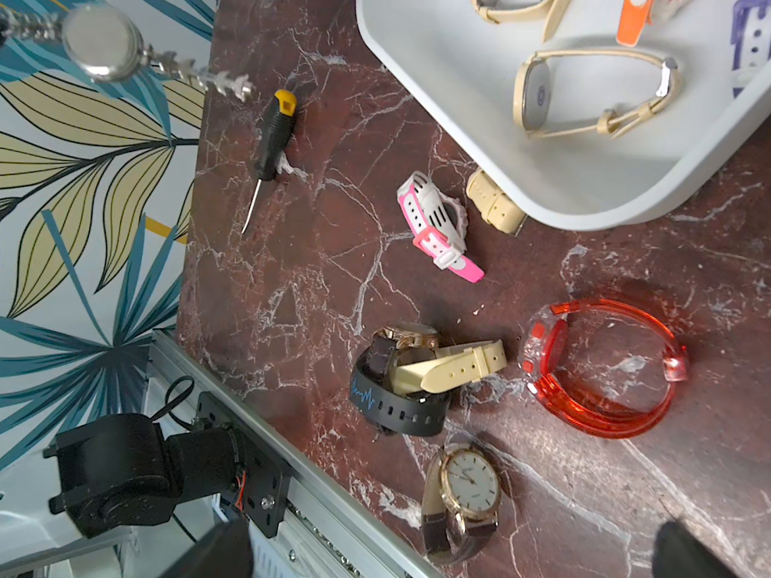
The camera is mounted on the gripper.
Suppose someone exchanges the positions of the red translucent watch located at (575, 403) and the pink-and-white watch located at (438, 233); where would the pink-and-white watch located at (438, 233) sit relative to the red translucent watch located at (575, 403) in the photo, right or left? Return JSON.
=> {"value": "right"}
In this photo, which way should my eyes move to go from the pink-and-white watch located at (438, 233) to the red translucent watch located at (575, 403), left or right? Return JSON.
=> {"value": "right"}
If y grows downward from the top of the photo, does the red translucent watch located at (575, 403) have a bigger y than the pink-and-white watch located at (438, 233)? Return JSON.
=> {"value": "yes"}
